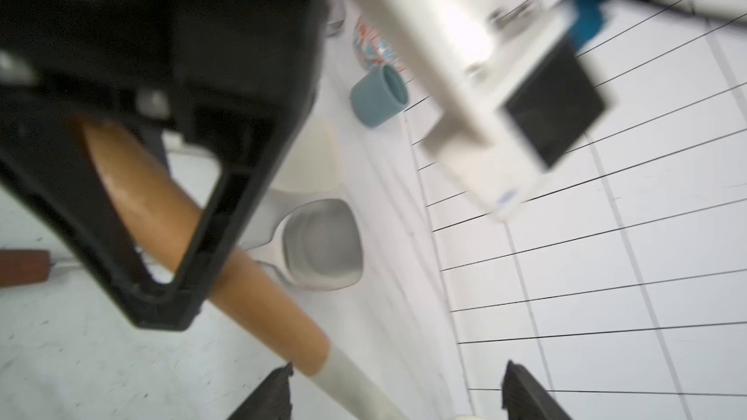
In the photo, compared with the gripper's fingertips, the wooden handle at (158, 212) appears higher.
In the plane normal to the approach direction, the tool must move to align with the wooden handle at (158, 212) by 6.5 centimeters left and 5.2 centimeters up.
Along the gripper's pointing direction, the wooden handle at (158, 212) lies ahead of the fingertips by 0.9 centimeters.
